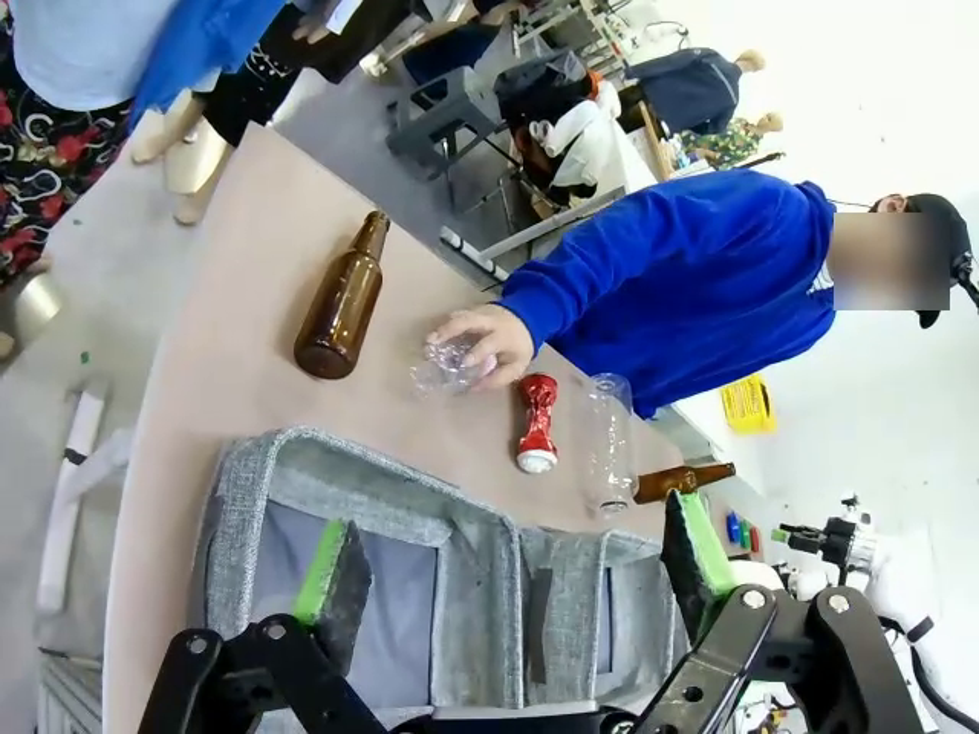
To pick up the brown bottle at (338,320), how wide is it across? Measure in cm.

5.2cm or so.

camera to the brown bottle at (338,320) distance pls
Measure in cm.

About 45.1cm from the camera.

